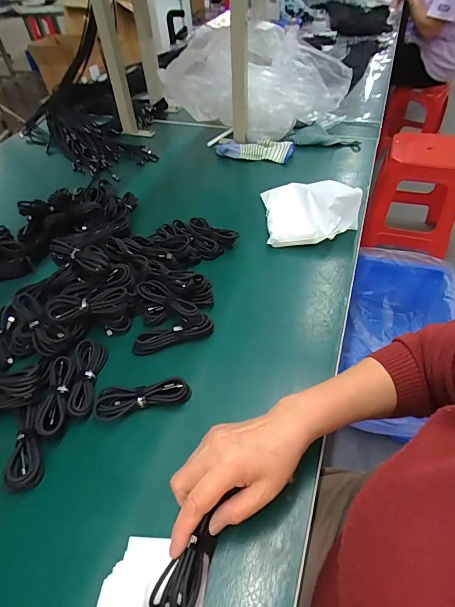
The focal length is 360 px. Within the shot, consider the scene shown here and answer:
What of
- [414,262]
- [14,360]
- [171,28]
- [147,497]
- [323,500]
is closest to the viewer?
[147,497]

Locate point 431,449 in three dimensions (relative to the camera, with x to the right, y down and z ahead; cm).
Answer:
(13.5, 9.6, 23.9)

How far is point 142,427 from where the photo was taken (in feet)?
1.439

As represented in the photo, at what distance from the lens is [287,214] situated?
0.650m

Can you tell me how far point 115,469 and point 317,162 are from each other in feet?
2.688

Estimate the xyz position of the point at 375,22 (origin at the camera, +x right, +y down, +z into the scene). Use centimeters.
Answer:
(60.2, -114.5, 147.5)

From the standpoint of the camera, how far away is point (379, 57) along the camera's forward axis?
137.0 cm

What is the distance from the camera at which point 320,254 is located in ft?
2.118

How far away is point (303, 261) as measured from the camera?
0.636m

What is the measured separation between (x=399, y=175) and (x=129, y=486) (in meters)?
1.720

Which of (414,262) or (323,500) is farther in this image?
(414,262)

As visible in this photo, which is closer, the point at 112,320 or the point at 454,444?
the point at 454,444

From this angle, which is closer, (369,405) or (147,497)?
(369,405)

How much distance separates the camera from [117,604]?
307 mm

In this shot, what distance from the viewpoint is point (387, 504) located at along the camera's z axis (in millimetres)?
234

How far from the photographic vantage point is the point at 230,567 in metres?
0.337

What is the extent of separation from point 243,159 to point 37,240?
1.679ft

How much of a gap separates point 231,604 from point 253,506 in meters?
0.096

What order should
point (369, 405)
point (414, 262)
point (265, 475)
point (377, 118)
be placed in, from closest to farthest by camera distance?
point (265, 475), point (369, 405), point (377, 118), point (414, 262)

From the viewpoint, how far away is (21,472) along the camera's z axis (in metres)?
0.390

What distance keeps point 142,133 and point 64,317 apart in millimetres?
730

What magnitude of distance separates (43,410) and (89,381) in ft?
0.198

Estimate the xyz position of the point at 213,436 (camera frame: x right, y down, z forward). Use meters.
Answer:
(-0.013, 0.122, 0.331)
